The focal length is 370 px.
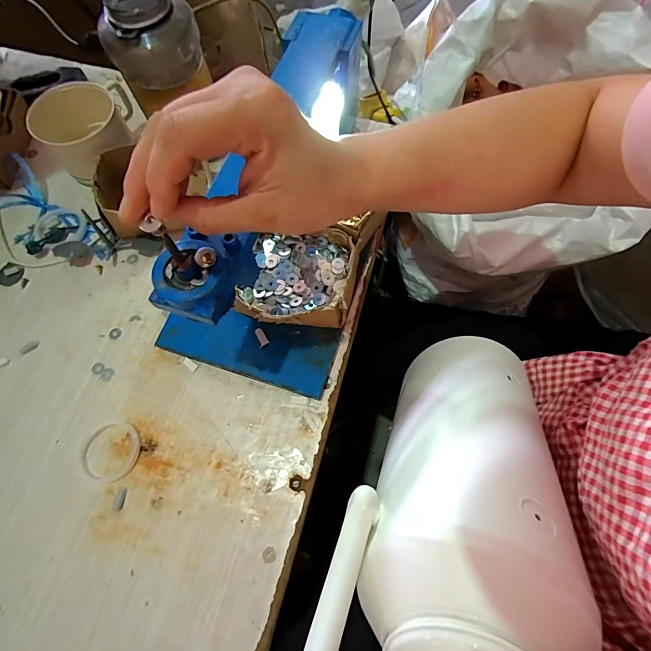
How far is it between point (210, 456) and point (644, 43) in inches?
28.63

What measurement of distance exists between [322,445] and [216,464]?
0.11 meters

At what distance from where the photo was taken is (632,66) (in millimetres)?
477

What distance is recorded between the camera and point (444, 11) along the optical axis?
1.07 m

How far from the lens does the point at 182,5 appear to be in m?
0.42

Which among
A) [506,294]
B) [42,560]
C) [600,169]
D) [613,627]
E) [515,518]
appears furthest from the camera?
[506,294]

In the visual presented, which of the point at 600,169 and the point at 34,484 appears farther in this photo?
the point at 34,484

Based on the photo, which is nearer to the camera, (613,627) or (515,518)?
(515,518)

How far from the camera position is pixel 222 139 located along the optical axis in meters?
0.17

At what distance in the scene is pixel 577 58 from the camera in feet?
1.67

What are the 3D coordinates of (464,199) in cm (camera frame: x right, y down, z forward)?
(11.1, -10.1, 29.5)

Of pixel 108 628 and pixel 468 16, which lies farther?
pixel 468 16

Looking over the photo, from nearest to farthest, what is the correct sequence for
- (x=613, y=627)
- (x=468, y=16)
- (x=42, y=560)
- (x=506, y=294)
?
(x=613, y=627) < (x=42, y=560) < (x=468, y=16) < (x=506, y=294)

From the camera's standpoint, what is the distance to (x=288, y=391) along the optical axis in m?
0.41

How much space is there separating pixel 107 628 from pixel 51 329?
1.043 feet

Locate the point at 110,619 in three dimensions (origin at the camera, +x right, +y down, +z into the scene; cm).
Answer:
(-19.3, 26.5, 33.2)

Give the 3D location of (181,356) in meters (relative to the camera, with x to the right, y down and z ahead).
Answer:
(-0.166, 0.036, 0.427)

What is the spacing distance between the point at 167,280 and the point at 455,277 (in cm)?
51.8

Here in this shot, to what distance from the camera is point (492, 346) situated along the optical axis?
1.448 feet

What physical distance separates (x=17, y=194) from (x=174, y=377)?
0.37 metres

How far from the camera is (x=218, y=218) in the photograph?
0.20 metres

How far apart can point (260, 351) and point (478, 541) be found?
271 millimetres

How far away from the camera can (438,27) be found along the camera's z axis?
110.3 centimetres
